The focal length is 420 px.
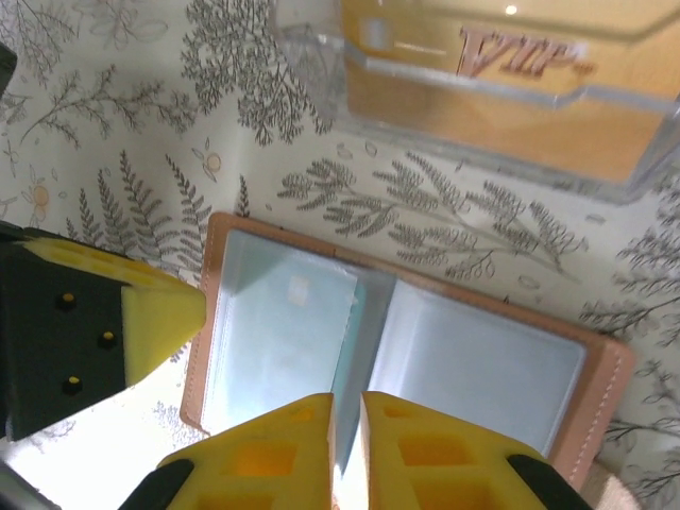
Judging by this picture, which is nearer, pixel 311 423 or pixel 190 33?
pixel 311 423

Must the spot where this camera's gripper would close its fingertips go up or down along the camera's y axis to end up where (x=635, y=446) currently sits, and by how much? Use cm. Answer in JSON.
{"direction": "down", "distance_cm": 2.4}

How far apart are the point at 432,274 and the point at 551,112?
0.06 m

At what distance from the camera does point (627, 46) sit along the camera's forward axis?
0.09 metres

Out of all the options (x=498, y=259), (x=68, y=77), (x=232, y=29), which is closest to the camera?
(x=498, y=259)

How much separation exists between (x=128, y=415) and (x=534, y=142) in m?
0.24

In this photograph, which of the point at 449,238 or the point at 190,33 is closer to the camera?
the point at 449,238

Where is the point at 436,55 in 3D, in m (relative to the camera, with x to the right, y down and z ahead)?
(0.025, -0.054, 0.112)

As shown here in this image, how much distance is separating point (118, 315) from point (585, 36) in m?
0.15

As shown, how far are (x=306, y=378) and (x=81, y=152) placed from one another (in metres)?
0.17

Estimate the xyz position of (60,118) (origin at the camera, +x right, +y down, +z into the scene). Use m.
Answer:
(-0.150, -0.072, 0.217)

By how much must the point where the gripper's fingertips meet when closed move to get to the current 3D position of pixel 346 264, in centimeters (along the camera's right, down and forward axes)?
(0.0, -3.2, 5.8)

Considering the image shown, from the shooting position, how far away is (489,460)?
6.2 cm

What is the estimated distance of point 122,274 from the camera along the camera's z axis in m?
0.15

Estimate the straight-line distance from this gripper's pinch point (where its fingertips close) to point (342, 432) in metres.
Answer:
0.08

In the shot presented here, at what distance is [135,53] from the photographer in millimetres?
190

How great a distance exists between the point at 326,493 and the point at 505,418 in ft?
0.30

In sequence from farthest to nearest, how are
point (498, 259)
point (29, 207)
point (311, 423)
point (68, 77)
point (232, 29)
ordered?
point (29, 207) > point (68, 77) > point (232, 29) > point (498, 259) > point (311, 423)

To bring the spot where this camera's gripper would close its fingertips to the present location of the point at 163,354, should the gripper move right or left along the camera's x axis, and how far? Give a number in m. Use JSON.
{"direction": "left", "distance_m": 0.066}

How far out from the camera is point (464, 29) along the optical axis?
103 millimetres

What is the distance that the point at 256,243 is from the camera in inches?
6.39

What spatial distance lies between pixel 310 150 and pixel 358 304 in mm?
62

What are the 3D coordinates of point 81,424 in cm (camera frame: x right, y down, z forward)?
(-15.7, 10.1, 24.5)

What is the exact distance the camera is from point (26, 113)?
0.23 m

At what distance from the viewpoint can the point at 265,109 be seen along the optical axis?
16.6cm

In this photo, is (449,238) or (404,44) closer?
(404,44)

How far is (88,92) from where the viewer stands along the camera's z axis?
0.674 feet
